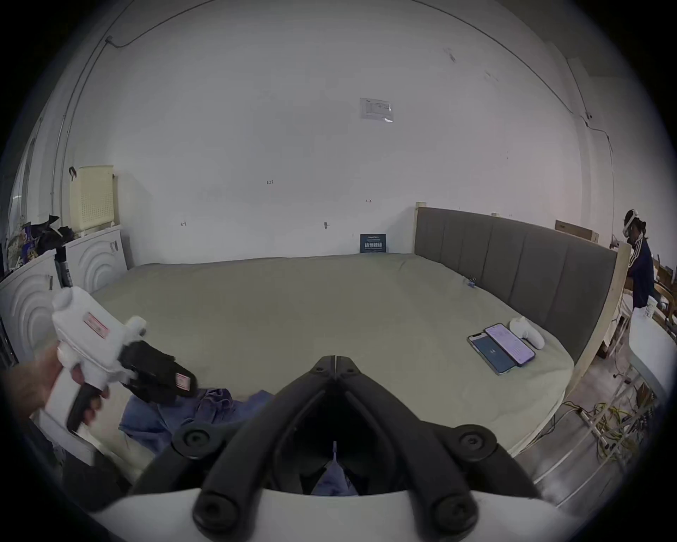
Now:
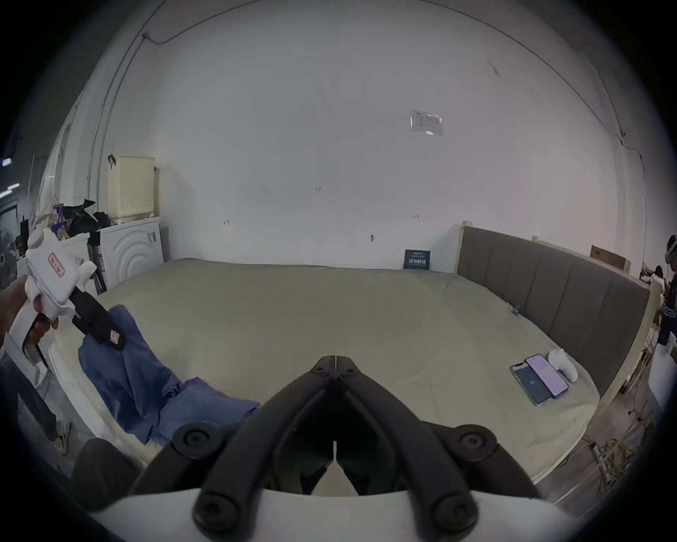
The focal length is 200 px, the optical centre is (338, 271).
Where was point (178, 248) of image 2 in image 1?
[140, 255]
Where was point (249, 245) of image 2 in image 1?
[207, 244]
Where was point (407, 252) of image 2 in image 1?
[363, 237]
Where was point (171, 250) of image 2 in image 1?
[134, 257]
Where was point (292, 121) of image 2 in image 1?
[243, 117]
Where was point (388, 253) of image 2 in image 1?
[342, 239]
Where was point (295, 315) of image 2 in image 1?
[247, 305]
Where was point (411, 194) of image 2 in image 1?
[362, 179]
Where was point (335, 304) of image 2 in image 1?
[287, 292]
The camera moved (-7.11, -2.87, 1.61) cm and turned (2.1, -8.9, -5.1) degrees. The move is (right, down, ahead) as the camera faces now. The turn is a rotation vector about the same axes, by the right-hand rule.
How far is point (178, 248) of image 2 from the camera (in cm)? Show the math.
In image 1: (140, 255)
Lens distortion: too large to triangulate
Depth ≈ 127.3 cm
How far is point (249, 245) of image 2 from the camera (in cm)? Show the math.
In image 1: (207, 244)
Lens distortion: too large to triangulate
Depth ≈ 124.4 cm
